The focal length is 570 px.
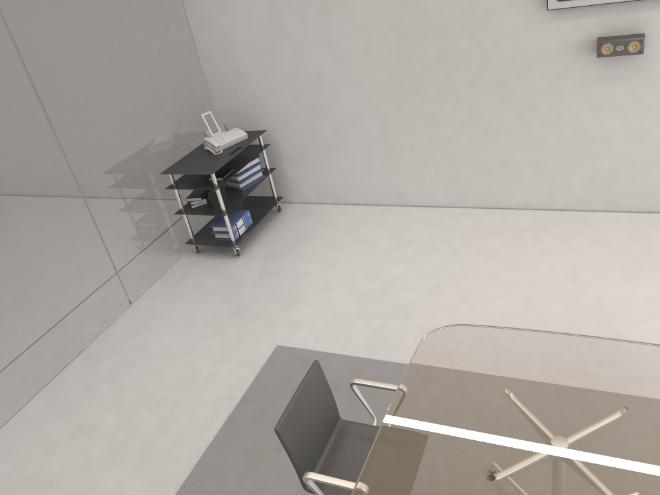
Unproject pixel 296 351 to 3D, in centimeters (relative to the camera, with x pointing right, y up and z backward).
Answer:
(-23, -72, -396)

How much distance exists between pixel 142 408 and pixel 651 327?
3287 mm

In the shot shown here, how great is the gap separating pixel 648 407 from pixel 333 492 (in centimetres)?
131

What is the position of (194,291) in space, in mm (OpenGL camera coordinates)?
(-1158, -377, -4877)

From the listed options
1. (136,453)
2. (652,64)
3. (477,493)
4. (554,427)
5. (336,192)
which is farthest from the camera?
(336,192)

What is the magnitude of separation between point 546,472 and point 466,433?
0.32m

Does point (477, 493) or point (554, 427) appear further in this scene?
point (554, 427)

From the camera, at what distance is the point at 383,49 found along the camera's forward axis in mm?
4771

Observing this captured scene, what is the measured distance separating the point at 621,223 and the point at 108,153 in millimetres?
4140

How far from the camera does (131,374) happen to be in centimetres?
408

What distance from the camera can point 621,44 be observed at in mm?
3983

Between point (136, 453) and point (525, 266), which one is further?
point (525, 266)

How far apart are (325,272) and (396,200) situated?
1.22m

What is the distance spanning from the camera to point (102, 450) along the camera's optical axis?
11.5ft

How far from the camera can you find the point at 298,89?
5287 mm

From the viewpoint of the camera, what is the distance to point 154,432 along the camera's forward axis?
356 centimetres

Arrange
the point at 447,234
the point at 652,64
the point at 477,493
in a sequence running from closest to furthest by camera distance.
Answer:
the point at 477,493 < the point at 652,64 < the point at 447,234

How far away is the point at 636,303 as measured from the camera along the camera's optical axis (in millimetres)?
3759

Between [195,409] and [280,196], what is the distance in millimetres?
2738

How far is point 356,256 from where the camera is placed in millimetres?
4885

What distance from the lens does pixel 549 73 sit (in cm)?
438

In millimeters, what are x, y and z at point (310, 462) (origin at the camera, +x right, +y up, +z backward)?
(-87, -952, -2532)

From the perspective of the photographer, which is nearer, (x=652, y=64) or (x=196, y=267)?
(x=652, y=64)
